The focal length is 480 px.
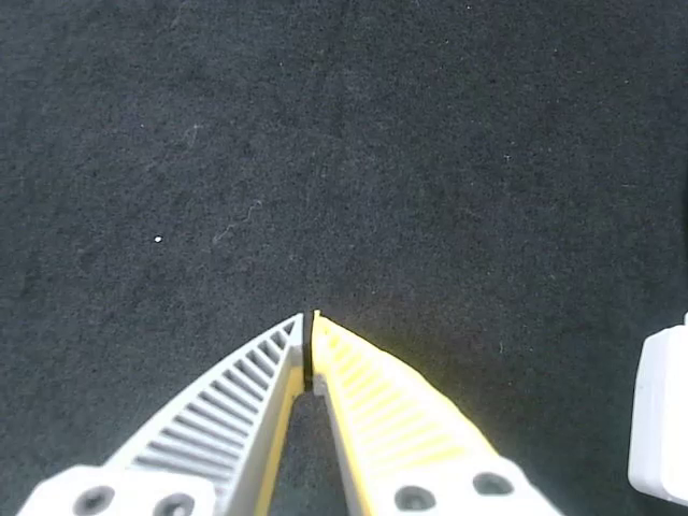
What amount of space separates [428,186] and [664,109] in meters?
0.109

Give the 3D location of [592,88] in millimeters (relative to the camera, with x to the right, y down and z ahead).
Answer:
(104, -70, 204)

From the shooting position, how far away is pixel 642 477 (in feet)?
0.455

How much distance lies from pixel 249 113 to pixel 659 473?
17.8cm

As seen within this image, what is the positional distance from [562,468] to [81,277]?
0.167 metres

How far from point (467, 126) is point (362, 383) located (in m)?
0.124

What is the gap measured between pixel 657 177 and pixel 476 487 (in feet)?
0.529

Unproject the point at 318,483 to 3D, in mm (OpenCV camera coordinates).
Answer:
(-7, 67, 144)

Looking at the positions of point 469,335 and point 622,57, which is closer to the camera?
point 469,335

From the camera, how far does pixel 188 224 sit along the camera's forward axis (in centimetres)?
17.4

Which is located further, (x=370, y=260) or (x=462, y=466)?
(x=370, y=260)

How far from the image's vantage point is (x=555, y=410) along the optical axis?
15.2cm

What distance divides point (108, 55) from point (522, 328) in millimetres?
195

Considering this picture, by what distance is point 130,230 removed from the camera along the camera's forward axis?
173 mm

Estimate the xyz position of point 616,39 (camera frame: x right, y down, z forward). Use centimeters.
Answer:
(12.2, -9.7, 21.6)

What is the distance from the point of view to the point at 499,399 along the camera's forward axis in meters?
0.153

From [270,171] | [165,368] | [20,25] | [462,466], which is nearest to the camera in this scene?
[462,466]

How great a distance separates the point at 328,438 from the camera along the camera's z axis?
148 mm

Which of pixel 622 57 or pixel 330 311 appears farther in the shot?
pixel 622 57

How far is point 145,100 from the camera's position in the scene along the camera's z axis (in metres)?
0.194

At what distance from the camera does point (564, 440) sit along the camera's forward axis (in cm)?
14.9

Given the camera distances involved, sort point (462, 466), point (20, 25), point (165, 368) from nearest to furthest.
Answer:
1. point (462, 466)
2. point (165, 368)
3. point (20, 25)

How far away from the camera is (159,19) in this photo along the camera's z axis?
212 mm
